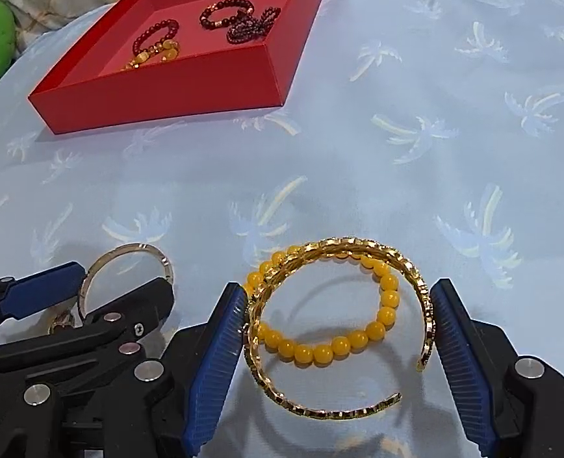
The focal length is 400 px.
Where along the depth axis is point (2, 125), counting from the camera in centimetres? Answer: Approx. 39.6 cm.
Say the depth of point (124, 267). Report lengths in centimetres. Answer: Approx. 21.2 cm.
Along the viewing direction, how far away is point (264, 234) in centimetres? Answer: Approx. 20.0 cm.
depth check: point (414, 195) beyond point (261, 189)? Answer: No.
